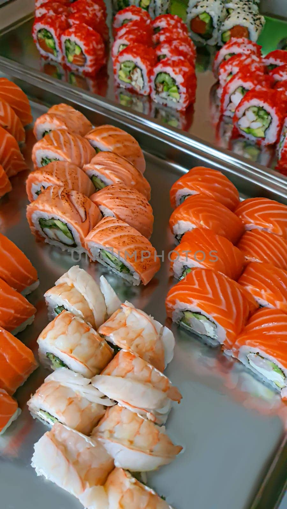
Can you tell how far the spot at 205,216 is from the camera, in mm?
About 416 mm.
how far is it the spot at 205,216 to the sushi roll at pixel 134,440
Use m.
About 0.153 m.
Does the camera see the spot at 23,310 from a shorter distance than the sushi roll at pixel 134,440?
No.
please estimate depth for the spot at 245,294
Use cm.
About 39.2 cm.
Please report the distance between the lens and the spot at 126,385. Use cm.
About 35.5 cm.
